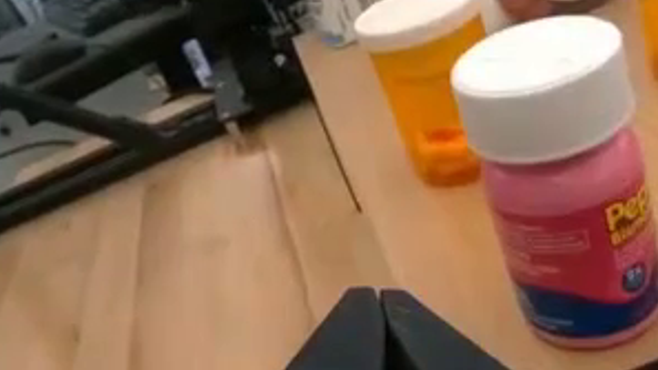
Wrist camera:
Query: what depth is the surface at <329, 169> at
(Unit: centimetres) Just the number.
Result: 64.0
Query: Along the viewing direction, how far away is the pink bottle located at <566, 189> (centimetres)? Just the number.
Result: 15.7
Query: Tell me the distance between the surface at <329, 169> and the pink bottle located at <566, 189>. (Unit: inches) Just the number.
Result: 19.1
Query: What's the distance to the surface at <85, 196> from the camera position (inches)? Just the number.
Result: 31.4
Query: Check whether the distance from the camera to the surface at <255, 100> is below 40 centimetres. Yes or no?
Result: No.
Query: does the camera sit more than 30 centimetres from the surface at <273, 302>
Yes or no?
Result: Yes.
